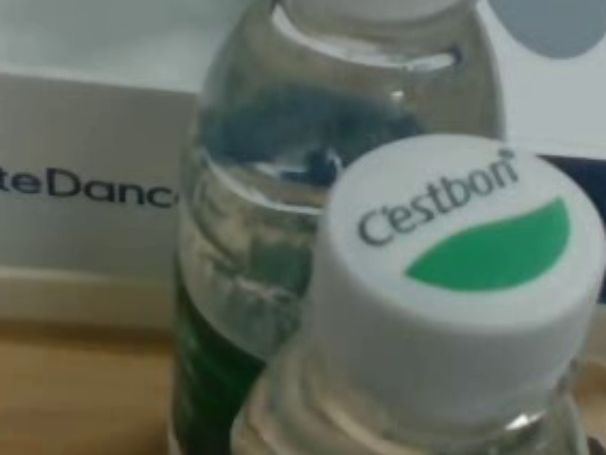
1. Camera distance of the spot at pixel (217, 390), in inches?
10 in
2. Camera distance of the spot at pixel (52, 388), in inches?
14 in
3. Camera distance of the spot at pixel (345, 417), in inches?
6 in
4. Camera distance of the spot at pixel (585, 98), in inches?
13 in
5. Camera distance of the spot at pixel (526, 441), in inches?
6 in
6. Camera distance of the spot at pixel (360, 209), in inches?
6 in
